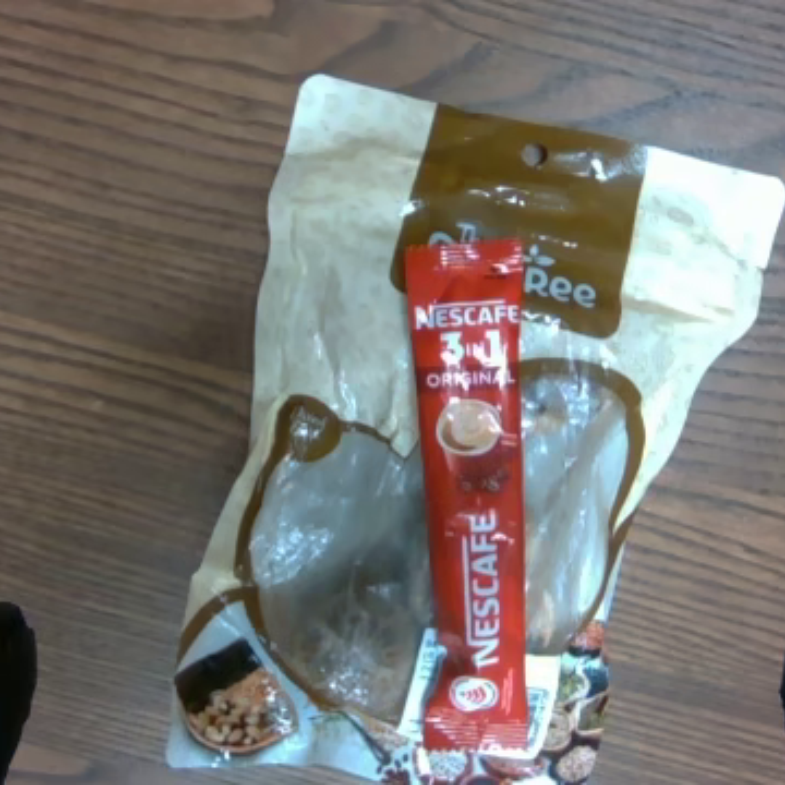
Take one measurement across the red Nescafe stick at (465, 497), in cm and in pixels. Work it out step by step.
Actual size ≈ 2.8 cm
Opposite edges: (426, 498), (521, 496)
Size in pixels = √((521 - 426)² + (498 - 496)²) = 95 px
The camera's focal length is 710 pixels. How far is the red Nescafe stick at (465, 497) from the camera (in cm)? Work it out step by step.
Distance = focal length · actual size / size in pixels = 710 · 2.8 / 95 = 20.9 cm
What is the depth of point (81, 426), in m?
0.247
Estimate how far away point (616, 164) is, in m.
0.219
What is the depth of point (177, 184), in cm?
23.3
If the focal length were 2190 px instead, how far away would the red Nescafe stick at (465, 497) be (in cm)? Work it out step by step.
Distance = focal length · actual size / size in pixels = 2190 · 2.8 / 95 = 64.5 cm
